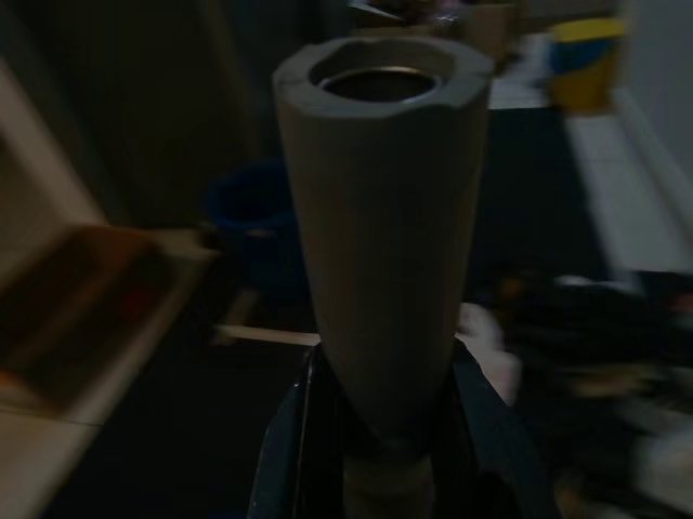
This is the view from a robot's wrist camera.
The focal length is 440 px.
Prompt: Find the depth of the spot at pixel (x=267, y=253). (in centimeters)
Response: 86 centimeters.

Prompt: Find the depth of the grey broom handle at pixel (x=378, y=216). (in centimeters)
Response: 6 centimeters.

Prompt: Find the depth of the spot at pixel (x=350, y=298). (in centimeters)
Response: 6 centimeters.

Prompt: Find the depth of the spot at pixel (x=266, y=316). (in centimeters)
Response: 95 centimeters.

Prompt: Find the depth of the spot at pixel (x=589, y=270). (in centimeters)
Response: 93 centimeters.

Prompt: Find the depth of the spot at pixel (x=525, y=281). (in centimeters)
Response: 80 centimeters.

